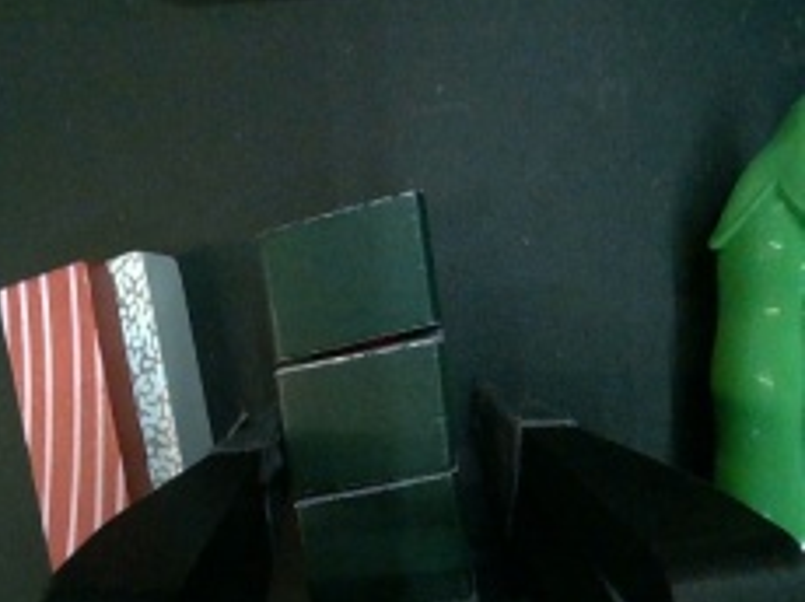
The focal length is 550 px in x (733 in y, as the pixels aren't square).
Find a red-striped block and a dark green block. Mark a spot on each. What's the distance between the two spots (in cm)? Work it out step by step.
Red-striped block: pixel (85, 404), depth ≈ 13.8 cm
Dark green block: pixel (365, 404), depth ≈ 12.5 cm
Gap across the image ≈ 7.1 cm
Depth gap = 13.8 - 12.5 = 1.3 cm
Total distance = √(gap across the image² + depth gap²) = √(7.1² + 1.3²) = 7.2 cm
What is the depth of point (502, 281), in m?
0.156
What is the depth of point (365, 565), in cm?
12.6
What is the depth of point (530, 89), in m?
0.154
